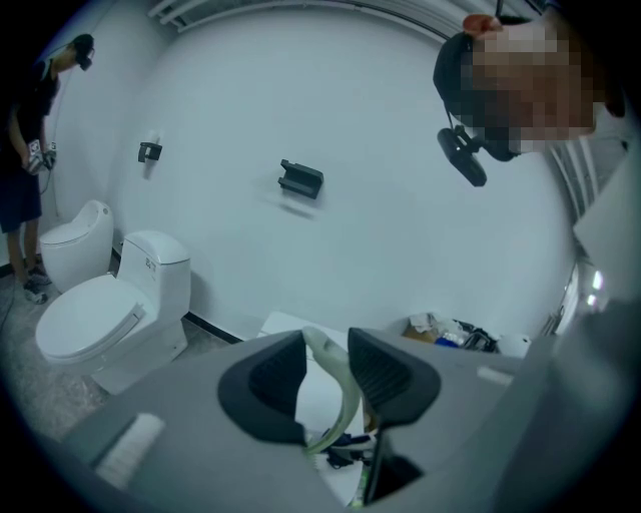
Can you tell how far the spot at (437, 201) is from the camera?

approx. 0.600 meters

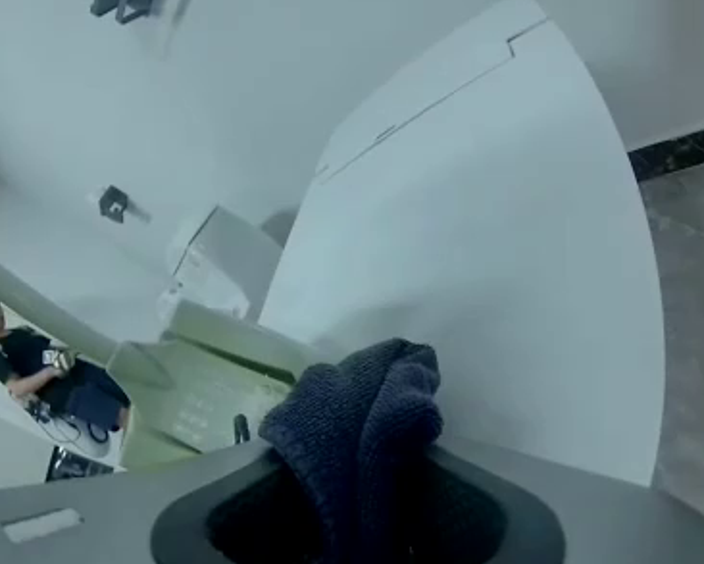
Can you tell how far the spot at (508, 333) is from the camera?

approx. 0.113 meters

